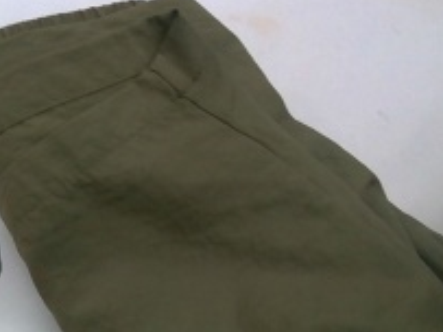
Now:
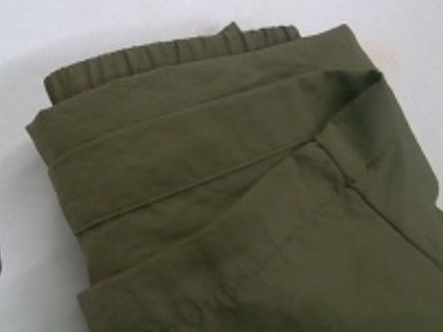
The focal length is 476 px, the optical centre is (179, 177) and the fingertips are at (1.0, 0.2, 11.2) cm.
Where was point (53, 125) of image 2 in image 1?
out of view
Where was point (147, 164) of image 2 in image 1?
[17, 95]
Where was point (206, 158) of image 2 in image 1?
[60, 87]
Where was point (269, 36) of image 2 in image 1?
[118, 7]
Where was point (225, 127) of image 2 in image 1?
[74, 65]
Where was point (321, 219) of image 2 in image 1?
[161, 122]
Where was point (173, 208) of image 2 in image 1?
[40, 121]
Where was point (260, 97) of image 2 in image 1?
[100, 43]
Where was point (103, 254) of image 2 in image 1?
out of view
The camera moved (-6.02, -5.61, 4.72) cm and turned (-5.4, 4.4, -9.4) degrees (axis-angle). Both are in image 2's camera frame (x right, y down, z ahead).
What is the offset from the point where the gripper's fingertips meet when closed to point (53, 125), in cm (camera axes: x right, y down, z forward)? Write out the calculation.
Same point in image 1: out of view, so can't triangulate
Estimated depth ≈ 12.7 cm
Right of the camera = (x - centre x) × depth / focal length = (53 - 179) × 12.7 / 476 = -3.4 cm
Down from the camera = (y - centre y) × depth / focal length = (125 - 177) × 12.7 / 476 = -1.4 cm
Offset = (right, down, depth) - fingertips = (-3.4, -1.4, 12.7) - (1.0, 0.2, 11.2) = (-4.4, -1.6, 1.5) cm
Would the fingertips close on that exact spot? no
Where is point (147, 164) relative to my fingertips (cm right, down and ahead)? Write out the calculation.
Same point in image 1: (17, 95)
Lens distortion: small
With the camera's turn undone = (17, 95) rotated by (5.4, -4.4, 9.4) degrees = (-9, 15)
Shift in x = -9 - 147 = -156 px
Pixels from centre = -9 - 179 = -188 px
Depth = (focal length × move right - pixels from centre × move ahead) / shift = (476 × (-6.02) - (-188) × 4.72) / (-156) = (-2865.52 - (-887.36)) / (-156) = -1978.16 / (-156) = 12.7 cm
Right of the camera = (x - centre x) × depth / focal length = (147 - 179) × 12.7 / 476 = -0.9 cm
Down from the camera = (y - centre y) × depth / focal length = (164 - 177) × 12.7 / 476 = -0.3 cm
Offset = (right, down, depth) - fingertips = (-0.9, -0.3, 12.7) - (1.0, 0.2, 11.2) = (-1.9, -0.5, 1.5) cm
Would the fingertips close on that exact spot? no
